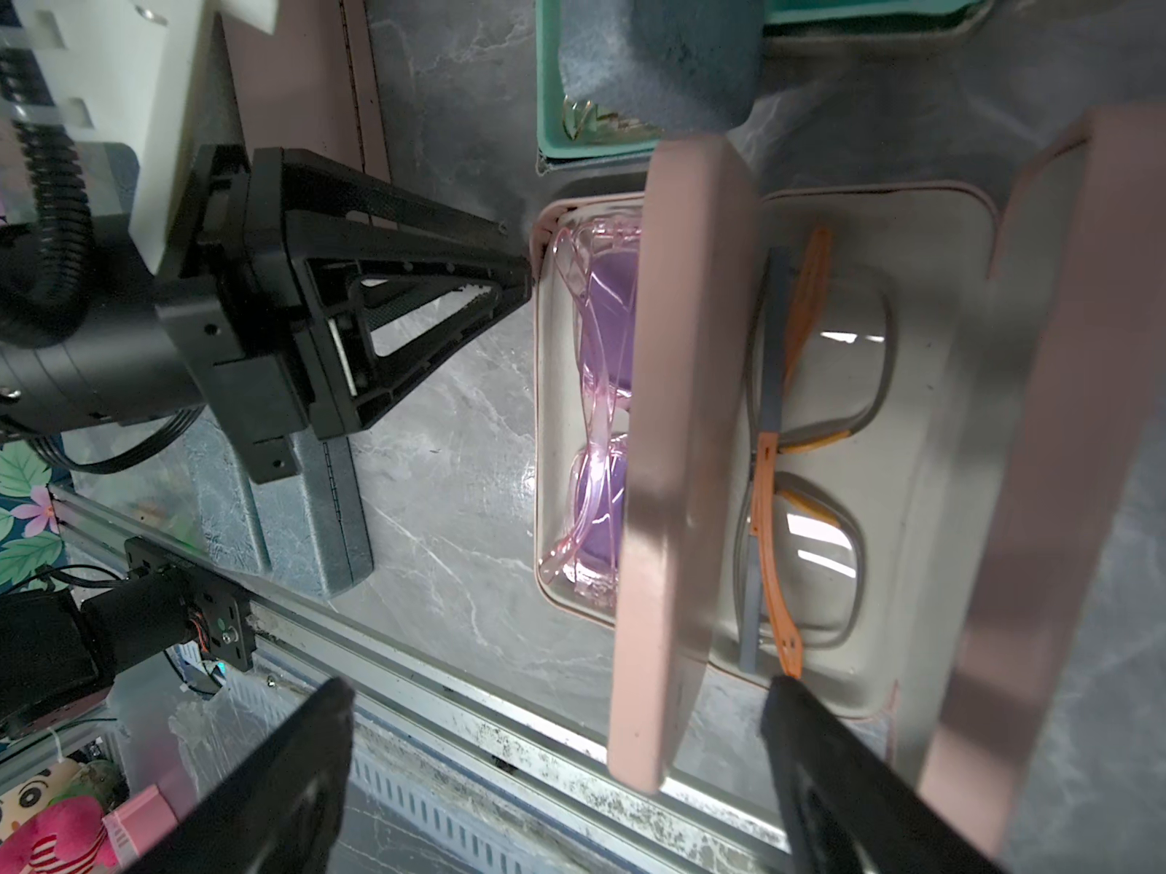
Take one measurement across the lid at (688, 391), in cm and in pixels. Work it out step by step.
Actual size ≈ 14.9 cm
Edge pixels: (660, 783), (707, 136)
Apparent size = sqrt((707 - 660)^2 + (783 - 136)^2) = 649 px
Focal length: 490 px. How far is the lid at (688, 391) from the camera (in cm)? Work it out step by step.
Depth = focal length * actual size / apparent size = 490 * 14.9 / 649 = 11.2 cm
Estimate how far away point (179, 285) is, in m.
0.122
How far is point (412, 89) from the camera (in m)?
0.225
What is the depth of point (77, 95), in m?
0.110
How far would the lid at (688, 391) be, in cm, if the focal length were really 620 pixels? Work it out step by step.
Depth = focal length * actual size / apparent size = 620 * 14.9 / 649 = 14.2 cm
